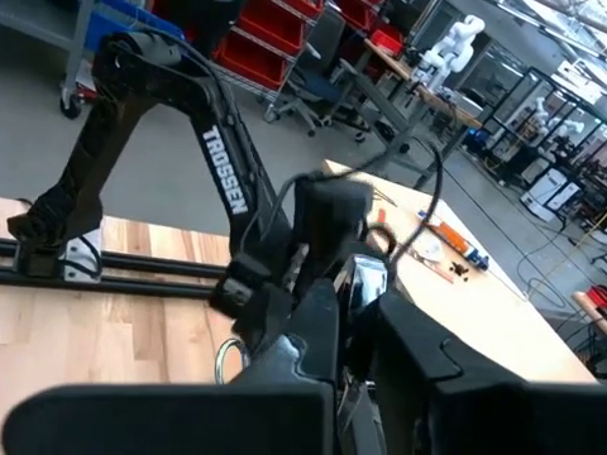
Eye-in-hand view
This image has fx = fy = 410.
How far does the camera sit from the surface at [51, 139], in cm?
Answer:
184.4
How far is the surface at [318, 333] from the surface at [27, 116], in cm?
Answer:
224.6
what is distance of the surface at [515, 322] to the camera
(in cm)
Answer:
129.1
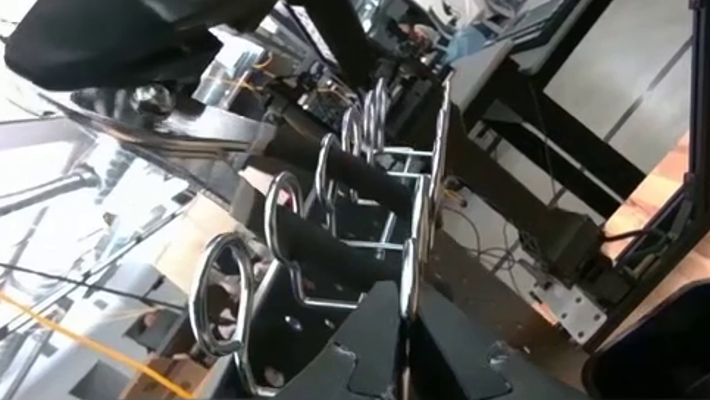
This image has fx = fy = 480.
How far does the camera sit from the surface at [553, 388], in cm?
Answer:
5.9
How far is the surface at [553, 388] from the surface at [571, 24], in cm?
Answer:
122.0
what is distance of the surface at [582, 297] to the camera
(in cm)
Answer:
59.3
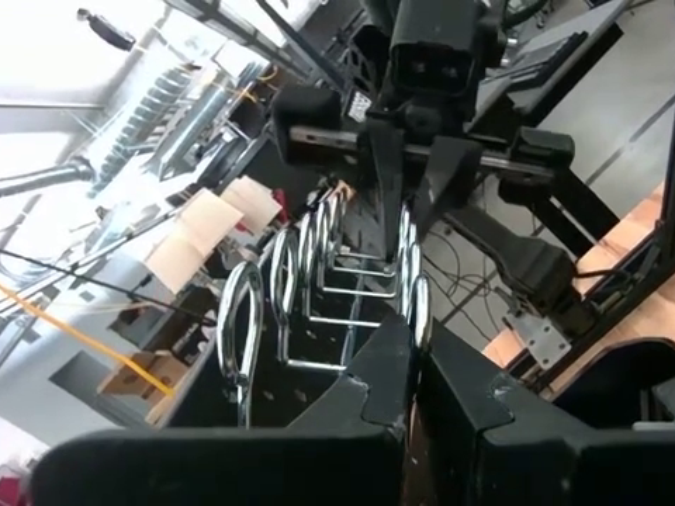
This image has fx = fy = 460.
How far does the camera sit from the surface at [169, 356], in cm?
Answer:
243.4
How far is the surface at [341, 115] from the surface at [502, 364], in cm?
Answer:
58.3
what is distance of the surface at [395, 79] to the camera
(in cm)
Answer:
28.2
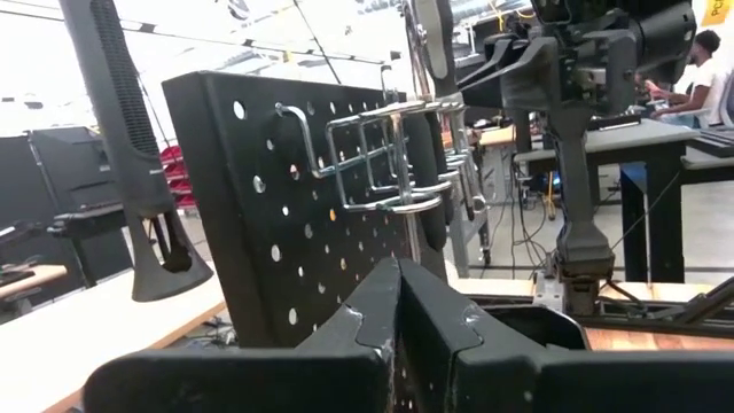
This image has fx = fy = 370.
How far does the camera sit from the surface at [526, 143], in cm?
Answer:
119.6
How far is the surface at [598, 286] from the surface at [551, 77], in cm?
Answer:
48.7
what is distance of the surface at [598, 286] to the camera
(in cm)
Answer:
65.1
